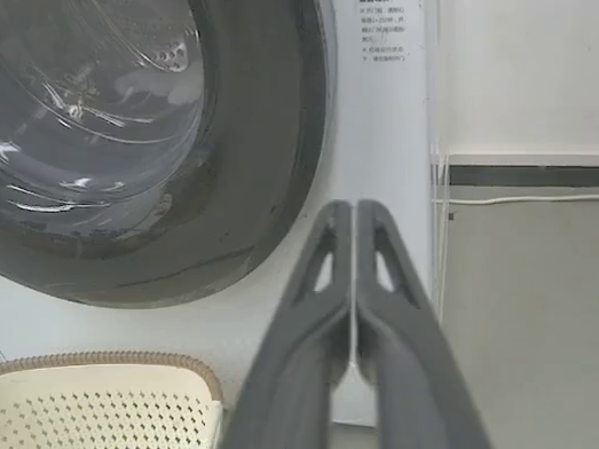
Is the point at [67, 164] located more distant from the camera compared to the point at [57, 321]? Reply YES or NO.
NO.
Judging by depth only, is the point at [23, 249] nearer to the viewer than the point at [263, 57]? Reply YES or NO.
NO.
closest to cam between the point at [523, 225] and the point at [53, 38]?
Of the point at [523, 225] and the point at [53, 38], the lower depth value goes to the point at [53, 38].
What's the depth of the point at [285, 146] in this frame in mm?
The point at [285, 146] has a depth from the camera of 382mm.
I'd like to know the distance between the point at [523, 225] and the point at [285, 146]. (in mm)
The point at [523, 225] and the point at [285, 146] sit about 674mm from each other.
How far does the point at [23, 249] sit from the point at [67, 164] in mm?
The direct distance between the point at [67, 164] and the point at [23, 249] works out to 88mm.
How distant is the point at [57, 321] from the point at [53, 38] in mm?
Between the point at [53, 38] and the point at [57, 321], the distance is 326mm.
